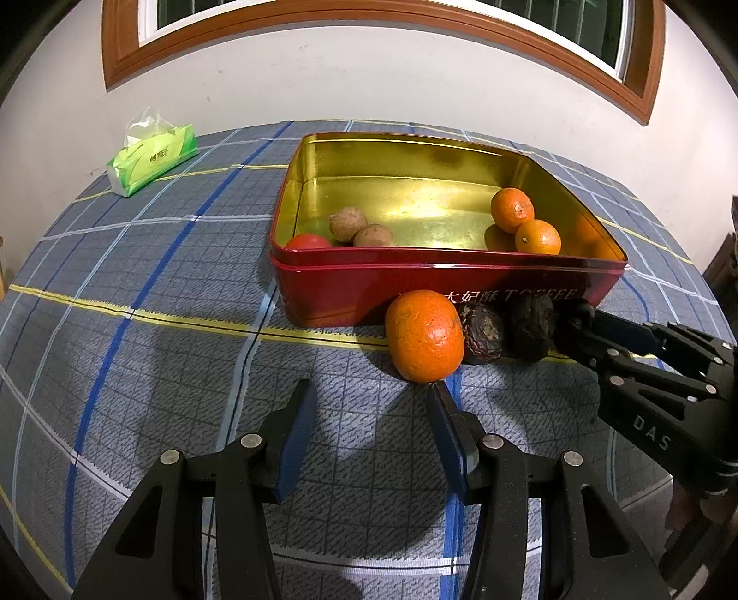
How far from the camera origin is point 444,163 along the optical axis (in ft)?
0.827

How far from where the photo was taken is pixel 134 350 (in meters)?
0.129

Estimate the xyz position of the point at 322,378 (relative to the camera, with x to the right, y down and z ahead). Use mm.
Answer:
(-23, 32, 132)

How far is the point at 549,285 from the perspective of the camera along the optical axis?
0.142 meters

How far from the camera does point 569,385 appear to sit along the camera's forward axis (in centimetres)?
13.3

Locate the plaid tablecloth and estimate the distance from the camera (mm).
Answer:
(161, 369), 125 mm

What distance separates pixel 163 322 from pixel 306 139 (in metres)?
0.187

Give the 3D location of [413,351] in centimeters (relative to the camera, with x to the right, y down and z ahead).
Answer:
(1.7, 1.5, 11.0)

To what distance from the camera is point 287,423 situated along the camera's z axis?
8.4 centimetres

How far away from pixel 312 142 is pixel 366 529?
0.276 meters

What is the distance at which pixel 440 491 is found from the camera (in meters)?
0.101

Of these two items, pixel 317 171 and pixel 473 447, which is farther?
pixel 317 171

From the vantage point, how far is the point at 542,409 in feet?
0.409

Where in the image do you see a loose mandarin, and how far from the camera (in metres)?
(425, 335), 0.109 metres

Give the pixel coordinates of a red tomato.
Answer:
(307,242)

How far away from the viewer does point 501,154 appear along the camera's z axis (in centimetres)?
24.2

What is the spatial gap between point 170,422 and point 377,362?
11.3 cm

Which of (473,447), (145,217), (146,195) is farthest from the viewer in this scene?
(146,195)

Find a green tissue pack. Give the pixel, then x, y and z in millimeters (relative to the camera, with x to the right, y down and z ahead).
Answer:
(152, 159), at (-298, -209, 258)

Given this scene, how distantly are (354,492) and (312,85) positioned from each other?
0.674m

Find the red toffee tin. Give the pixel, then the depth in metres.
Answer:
[442, 286], 0.133 metres

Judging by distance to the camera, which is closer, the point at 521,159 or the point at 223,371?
the point at 223,371
